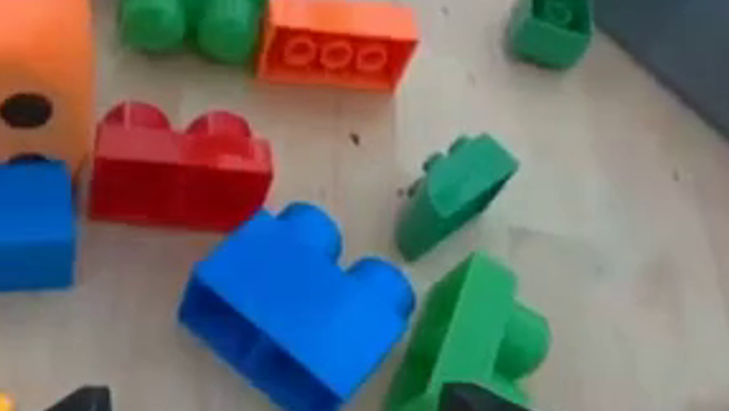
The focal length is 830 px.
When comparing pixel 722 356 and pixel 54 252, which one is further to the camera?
pixel 722 356

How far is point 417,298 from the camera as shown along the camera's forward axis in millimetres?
321

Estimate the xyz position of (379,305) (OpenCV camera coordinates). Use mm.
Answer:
(4, 33, 277)

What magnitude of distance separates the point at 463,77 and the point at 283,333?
19.3cm

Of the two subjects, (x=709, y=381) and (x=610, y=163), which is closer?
(x=709, y=381)

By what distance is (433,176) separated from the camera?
319 millimetres

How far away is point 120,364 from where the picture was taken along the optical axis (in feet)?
0.866

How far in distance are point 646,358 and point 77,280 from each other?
0.718ft

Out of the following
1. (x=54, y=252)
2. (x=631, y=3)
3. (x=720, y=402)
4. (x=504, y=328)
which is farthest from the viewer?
(x=631, y=3)

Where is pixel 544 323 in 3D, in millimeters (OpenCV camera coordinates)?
(61, 42, 303)

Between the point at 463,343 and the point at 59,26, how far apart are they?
16.2cm

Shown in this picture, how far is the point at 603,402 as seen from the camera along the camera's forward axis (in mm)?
322

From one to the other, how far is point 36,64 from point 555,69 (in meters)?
0.271

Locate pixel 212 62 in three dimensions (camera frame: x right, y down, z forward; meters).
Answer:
(-0.067, -0.063, 0.361)

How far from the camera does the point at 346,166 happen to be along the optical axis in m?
0.349

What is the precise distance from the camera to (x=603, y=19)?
1.490 ft

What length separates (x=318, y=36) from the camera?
356 millimetres

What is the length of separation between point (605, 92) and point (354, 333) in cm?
22.3

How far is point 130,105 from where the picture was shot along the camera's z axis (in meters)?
0.295

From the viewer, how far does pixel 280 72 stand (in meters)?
0.365

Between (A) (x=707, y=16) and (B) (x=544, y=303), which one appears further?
(A) (x=707, y=16)

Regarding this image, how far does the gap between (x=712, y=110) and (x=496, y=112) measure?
10.8 cm

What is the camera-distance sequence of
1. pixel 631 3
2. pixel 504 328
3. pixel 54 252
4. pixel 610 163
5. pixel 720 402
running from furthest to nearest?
pixel 631 3, pixel 610 163, pixel 720 402, pixel 504 328, pixel 54 252
